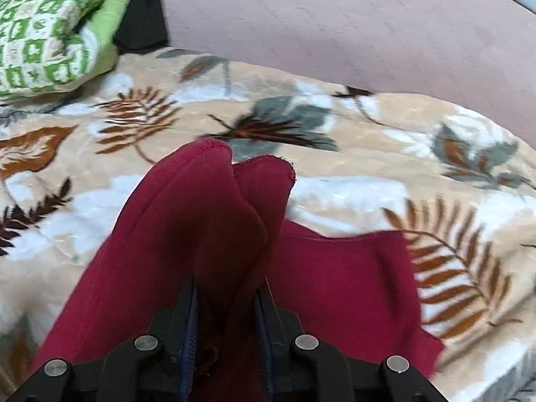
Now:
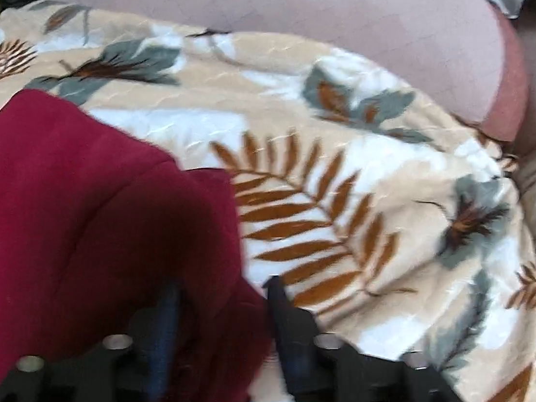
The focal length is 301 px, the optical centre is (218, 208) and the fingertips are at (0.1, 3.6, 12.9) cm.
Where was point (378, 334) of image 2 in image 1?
[497, 354]
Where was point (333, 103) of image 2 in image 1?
[455, 156]
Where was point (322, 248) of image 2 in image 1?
[461, 291]
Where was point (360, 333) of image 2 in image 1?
[486, 355]
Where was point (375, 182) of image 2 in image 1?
[493, 232]
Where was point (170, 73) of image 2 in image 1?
[324, 132]
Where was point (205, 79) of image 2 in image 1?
[355, 138]
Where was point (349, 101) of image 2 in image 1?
[468, 153]
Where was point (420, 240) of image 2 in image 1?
[524, 278]
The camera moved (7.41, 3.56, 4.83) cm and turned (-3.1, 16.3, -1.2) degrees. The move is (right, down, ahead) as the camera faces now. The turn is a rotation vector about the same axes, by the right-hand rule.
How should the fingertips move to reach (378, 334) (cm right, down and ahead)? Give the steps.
Match in image 1: (497, 354)
Lens distortion: too large to triangulate
Estimated depth ≈ 14.3 cm
Right of the camera ≈ 9.2 cm
Down from the camera ≈ 7.2 cm
Offset = (right, down, depth) − fingertips = (9.2, 7.2, 14.3) − (0.1, 3.6, 12.9) = (9.1, 3.6, 1.4) cm
Between the fingers? no
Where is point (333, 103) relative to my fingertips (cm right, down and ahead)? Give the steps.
Match in image 1: (455, 156)
Lens distortion: large, but it has little effect on this depth
Without the rotation = (455, 156) rotated by (3.1, -16.3, 1.2) degrees = (342, 152)
Shift in y = 152 − 103 = 49 px
Pixels from centre = 152 − 208 = -56 px
Depth = (focal length × move down − pixels from centre × move ahead) ÷ shift = (301 × 3.56 − (-56) × 4.83) ÷ 49 = (1071.56 − (-270.48)) ÷ 49 = 1342.04 ÷ 49 = 27.4 cm
Right of the camera ≈ 11.5 cm
Down from the camera ≈ -10.5 cm
Offset = (right, down, depth) − fingertips = (11.5, -10.5, 27.4) − (0.1, 3.6, 12.9) = (11.4, -14.1, 14.5) cm
Between the fingers? no
